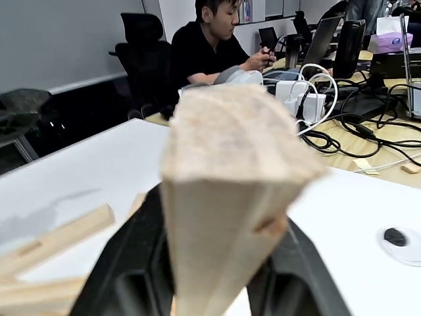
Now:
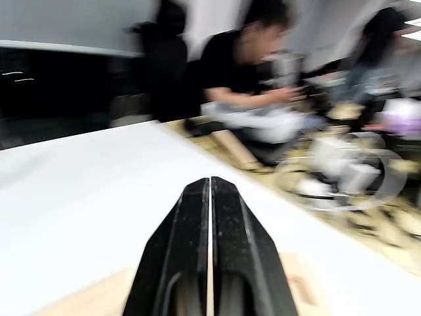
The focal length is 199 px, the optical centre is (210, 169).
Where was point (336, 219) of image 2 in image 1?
hidden
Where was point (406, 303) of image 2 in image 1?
[342, 197]
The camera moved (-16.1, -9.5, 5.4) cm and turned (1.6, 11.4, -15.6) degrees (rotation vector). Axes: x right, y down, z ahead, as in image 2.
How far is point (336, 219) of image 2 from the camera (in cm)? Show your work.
Same point in image 1: hidden, so can't triangulate
Depth by eye ~ 39.8 cm
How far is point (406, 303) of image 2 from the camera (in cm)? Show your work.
Same point in image 1: (342, 197)
Lens distortion: too large to triangulate
Depth by eye ~ 26.7 cm
